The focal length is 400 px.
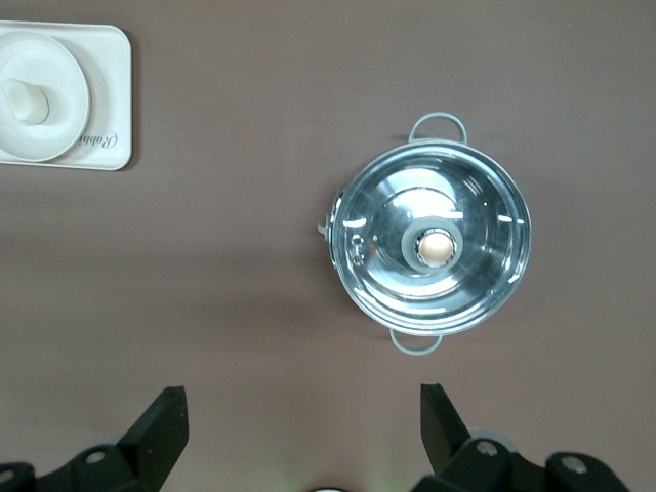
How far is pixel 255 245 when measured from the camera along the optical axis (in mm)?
645

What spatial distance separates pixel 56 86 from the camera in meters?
0.635

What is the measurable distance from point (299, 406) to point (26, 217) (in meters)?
0.570

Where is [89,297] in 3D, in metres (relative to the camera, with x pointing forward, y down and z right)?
(0.685, 0.087, -0.419)

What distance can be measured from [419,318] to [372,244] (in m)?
0.124

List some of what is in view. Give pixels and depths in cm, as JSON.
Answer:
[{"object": "bun", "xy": [26, 99], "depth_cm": 61.4}]

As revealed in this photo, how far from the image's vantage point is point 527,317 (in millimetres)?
620

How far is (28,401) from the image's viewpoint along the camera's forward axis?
2.387 feet

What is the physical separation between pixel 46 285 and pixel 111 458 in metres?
0.733

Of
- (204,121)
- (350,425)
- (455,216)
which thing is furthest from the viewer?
(350,425)

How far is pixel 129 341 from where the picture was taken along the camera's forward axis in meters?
0.690

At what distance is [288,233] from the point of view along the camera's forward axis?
0.637m

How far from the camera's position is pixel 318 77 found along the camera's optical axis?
1.965 ft

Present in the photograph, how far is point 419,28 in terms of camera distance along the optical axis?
1.889ft

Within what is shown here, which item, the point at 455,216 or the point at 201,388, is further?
the point at 201,388

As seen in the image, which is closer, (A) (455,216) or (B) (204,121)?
(A) (455,216)

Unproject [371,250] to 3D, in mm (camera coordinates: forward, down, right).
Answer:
(573, 4, 59)

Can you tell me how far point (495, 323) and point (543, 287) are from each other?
92 millimetres
